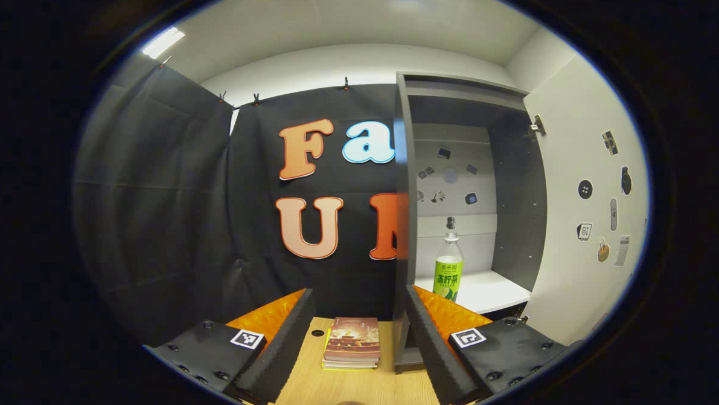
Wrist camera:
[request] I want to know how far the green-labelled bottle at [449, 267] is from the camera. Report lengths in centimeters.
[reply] 35.0 centimeters or so.
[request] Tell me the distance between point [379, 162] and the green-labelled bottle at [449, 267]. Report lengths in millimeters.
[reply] Best guess: 579 millimeters.
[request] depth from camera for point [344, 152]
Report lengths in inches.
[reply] About 32.5 inches.
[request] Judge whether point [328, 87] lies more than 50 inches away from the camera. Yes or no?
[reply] no
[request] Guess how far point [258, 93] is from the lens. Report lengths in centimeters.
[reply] It's 97.0 centimeters away.
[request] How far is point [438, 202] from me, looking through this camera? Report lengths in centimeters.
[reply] It's about 60.9 centimeters away.
